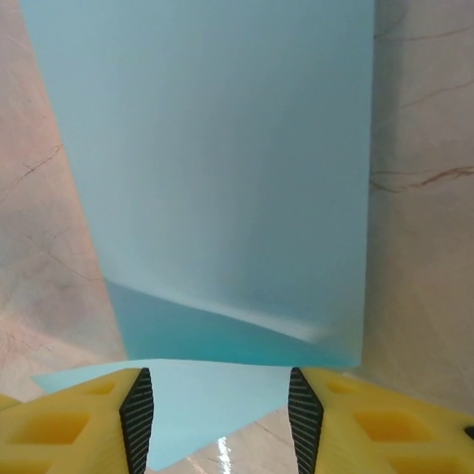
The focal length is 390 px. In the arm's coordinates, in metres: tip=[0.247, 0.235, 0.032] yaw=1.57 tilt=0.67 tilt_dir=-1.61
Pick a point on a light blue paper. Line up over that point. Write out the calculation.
Light blue paper: at (213, 118)
Going straight down, the gripper lands at: (268, 339)
Error right in the image ≈ -0.017 m
Error up in the image ≈ 0.058 m
Image right, in the arm's axes = (cos(yaw), sin(yaw)) = (cos(1.57), sin(1.57)) = (0.001, 1.000)
Image up, in the arm's axes = (-sin(yaw), cos(yaw)) = (-1.000, 0.001)
Move = error right × image right + error up × image up = -0.017 × (0.001, 1.000) + 0.058 × (-1.000, 0.001) = (-0.058, -0.017) m
Goal = tip + move = (0.247, 0.235) + (-0.058, -0.017) = (0.189, 0.218) m
Distance to move = √((-0.058)² + (-0.017)²) = 0.060 m
Lined up to begin with (within 0.02 m)? 0.060 ≥ 0.02, so no
